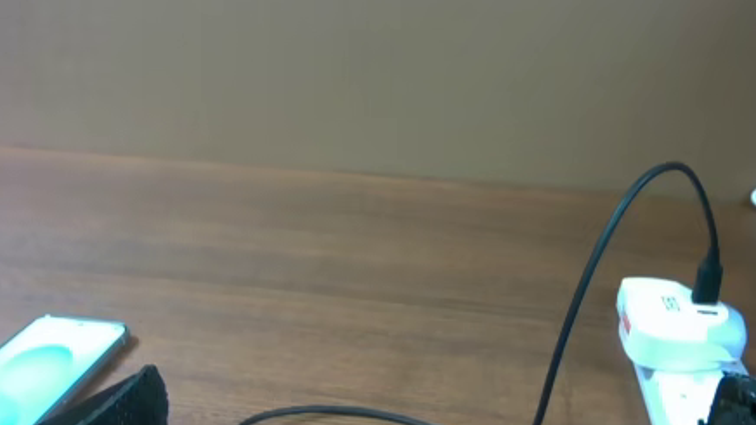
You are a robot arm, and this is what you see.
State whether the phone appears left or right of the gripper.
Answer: left
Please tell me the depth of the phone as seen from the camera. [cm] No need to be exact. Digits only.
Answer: 34
